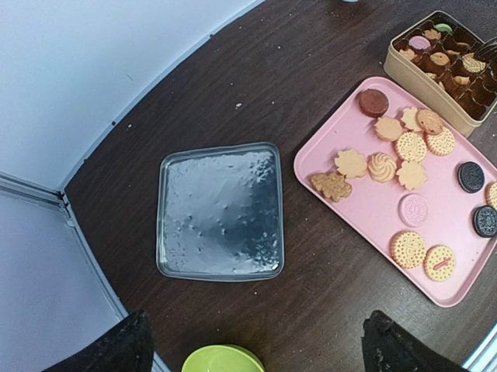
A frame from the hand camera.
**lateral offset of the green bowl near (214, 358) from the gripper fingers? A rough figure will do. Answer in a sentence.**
I need to move sideways to line up with the green bowl, and the move is 6 cm left.

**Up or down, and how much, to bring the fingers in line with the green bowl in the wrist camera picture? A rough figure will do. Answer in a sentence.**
In end-effector coordinates, the vertical delta from the gripper's pointing axis to the green bowl is 24 cm down.

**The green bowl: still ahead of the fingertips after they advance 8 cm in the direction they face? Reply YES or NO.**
YES.

